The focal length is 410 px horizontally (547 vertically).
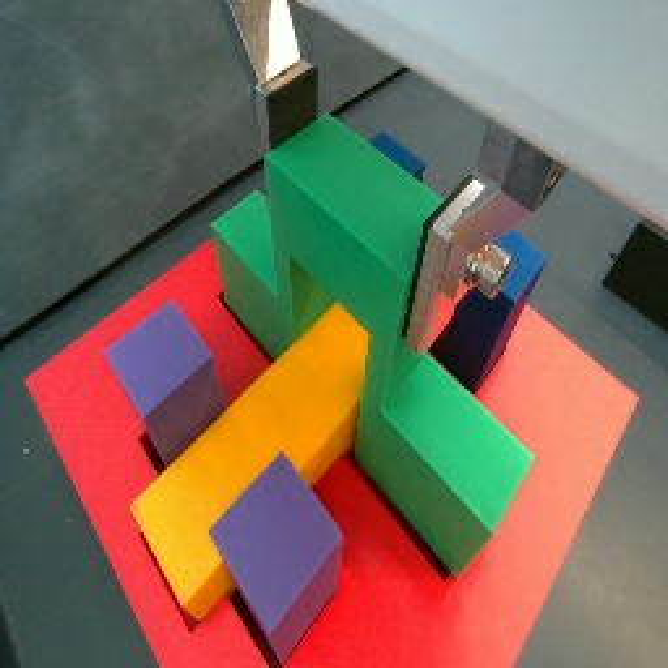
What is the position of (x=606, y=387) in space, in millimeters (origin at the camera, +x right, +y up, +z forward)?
(152, -21, 219)

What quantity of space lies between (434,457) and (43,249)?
294 millimetres

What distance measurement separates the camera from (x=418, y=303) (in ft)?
0.404

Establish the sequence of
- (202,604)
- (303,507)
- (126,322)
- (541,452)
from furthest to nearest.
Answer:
1. (126,322)
2. (541,452)
3. (202,604)
4. (303,507)

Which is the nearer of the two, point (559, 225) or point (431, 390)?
point (431, 390)

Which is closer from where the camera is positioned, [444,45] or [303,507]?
[444,45]

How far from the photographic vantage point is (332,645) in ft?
0.528

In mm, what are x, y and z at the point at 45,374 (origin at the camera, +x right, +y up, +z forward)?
(-148, -15, 213)

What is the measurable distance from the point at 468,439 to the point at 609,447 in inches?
3.78

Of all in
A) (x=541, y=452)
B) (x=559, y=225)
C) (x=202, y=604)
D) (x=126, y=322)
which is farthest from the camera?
(x=559, y=225)

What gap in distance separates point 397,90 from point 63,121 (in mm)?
331

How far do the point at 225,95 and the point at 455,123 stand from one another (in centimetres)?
23.6

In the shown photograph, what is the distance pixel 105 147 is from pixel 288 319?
0.721 ft

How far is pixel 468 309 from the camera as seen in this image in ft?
0.633

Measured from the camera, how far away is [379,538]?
18.1cm

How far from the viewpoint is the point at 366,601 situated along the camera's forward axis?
169 mm

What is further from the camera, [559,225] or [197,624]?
[559,225]

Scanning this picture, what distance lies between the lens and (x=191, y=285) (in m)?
0.244

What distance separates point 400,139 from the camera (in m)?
0.414

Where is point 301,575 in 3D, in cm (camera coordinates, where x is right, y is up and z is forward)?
(-0.7, -5.4, 12.3)

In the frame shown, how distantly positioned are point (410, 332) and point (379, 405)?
38mm

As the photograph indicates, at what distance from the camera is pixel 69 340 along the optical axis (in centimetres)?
29.1

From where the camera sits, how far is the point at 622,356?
29.5cm
